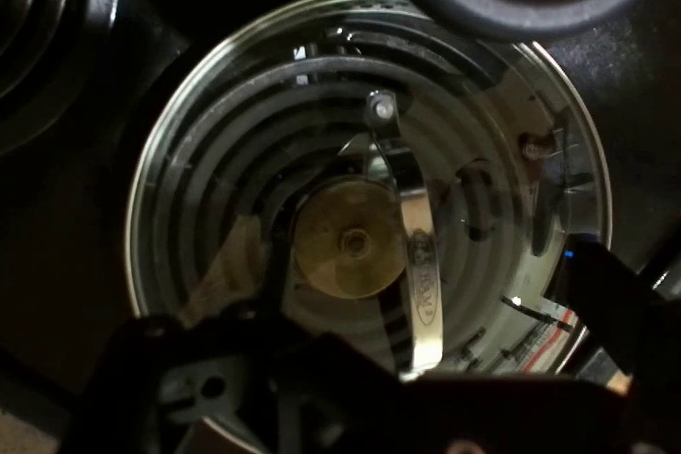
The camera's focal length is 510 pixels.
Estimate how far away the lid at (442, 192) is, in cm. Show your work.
Real size: about 22.1 cm
Endpoints: (155, 126), (610, 232)
Size in pixels = sqrt((610 - 155)^2 + (232 - 126)^2) = 467 px
Distance = focal length * real size / size in pixels = 510 * 22.1 / 467 = 24.1 cm
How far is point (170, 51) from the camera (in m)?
0.237
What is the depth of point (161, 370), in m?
0.094
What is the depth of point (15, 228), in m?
0.242
